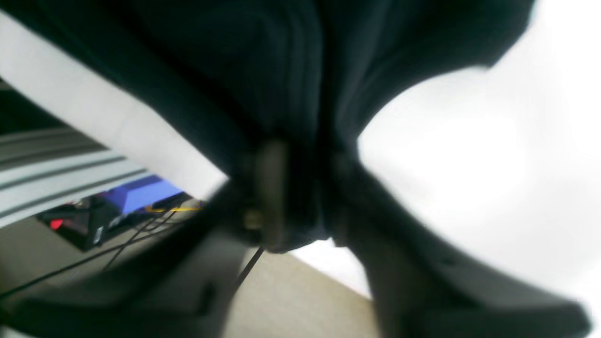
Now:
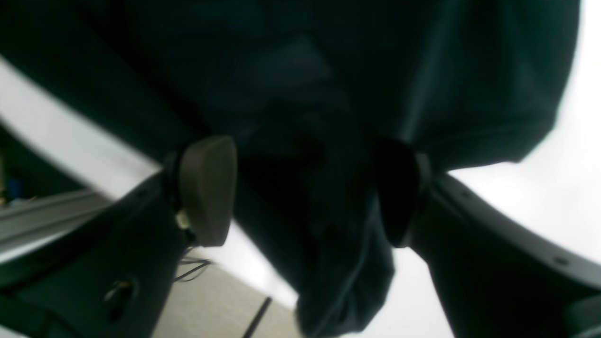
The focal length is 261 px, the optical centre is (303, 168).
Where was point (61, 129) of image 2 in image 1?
[11, 54]
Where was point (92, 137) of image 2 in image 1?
[46, 61]
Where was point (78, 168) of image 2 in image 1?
[33, 96]
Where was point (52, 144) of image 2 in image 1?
[4, 71]
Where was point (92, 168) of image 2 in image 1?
[48, 96]
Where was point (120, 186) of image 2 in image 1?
[80, 115]
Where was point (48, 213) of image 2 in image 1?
[7, 149]
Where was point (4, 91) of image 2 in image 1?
out of view
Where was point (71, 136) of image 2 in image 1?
[23, 61]
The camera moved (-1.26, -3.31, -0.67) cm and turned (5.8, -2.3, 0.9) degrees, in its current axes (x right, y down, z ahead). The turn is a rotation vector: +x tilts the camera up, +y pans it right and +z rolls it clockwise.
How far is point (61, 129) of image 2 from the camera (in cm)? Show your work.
Same point in image 1: (11, 54)
Lens distortion: too large to triangulate
Estimated depth: about 23.1 cm
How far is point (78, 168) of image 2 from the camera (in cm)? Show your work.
Same point in image 1: (33, 96)
Lens distortion: small
With the camera's turn undone = (33, 96) rotated by (-5.8, 2.3, -0.9) degrees = (58, 130)
Shift in y = 130 - 168 = -38 px
Pixels from centre = 130 - 168 = -38 px
Depth = (focal length * move down - pixels from centre * move ahead) / shift = (261 * (-3.31) - (-38) * (-0.67)) / (-38) = (-863.91 - 25.46) / (-38) = -889.37 / (-38) = 23.4 cm
